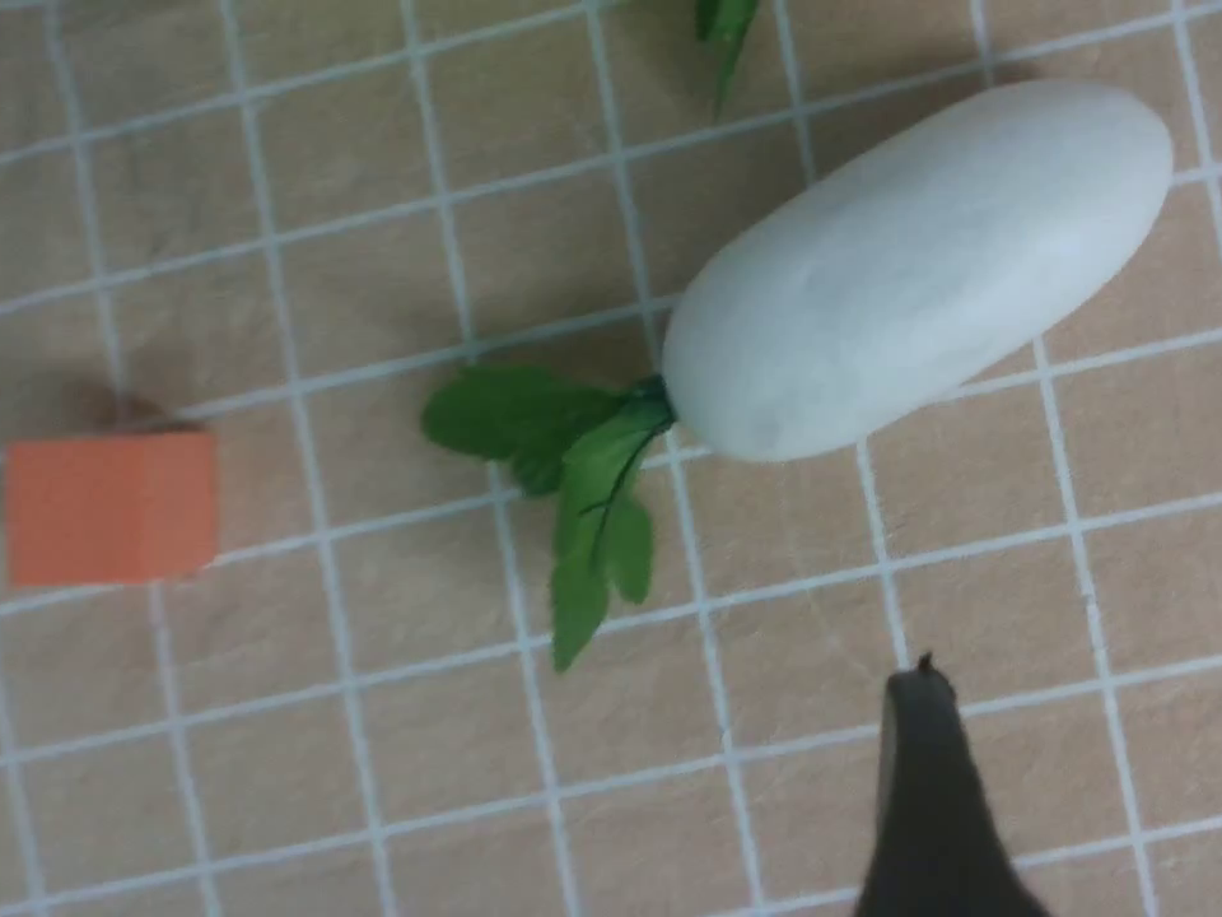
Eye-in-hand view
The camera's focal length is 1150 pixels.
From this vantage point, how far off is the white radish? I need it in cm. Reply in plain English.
From the viewpoint of this photo, the white radish is 24.7 cm away.

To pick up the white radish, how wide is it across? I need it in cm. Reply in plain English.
The true width of the white radish is 5.5 cm.

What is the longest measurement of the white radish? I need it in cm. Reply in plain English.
In real life, the white radish is about 12.9 cm long.

